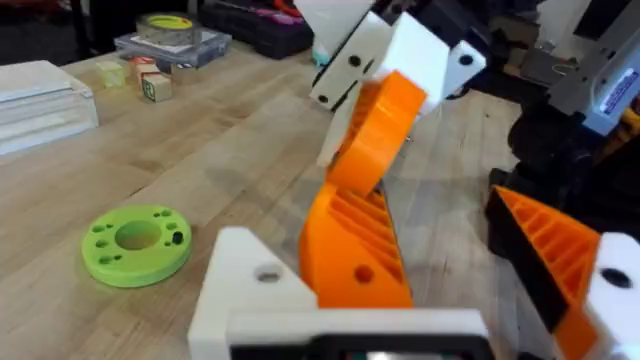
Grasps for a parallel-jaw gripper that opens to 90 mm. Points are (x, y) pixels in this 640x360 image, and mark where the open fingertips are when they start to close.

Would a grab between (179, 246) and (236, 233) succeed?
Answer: No

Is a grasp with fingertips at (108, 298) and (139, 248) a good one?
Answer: Yes

